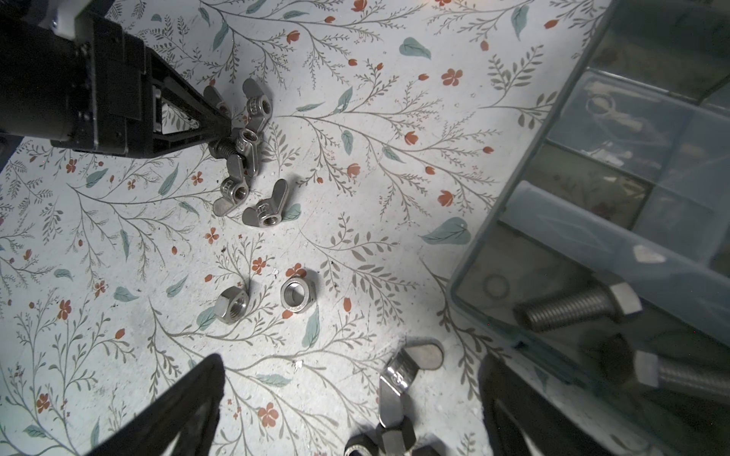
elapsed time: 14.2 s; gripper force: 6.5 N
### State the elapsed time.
14.2 s

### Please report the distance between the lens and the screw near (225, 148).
0.236 metres

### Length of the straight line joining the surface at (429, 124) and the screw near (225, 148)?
0.183 metres

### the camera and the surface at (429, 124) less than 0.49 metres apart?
Yes

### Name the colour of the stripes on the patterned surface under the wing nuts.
It has a floral pattern, not stripes.

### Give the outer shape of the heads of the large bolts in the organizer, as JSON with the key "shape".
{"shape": "hexagonal"}

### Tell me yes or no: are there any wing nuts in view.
Yes, several.

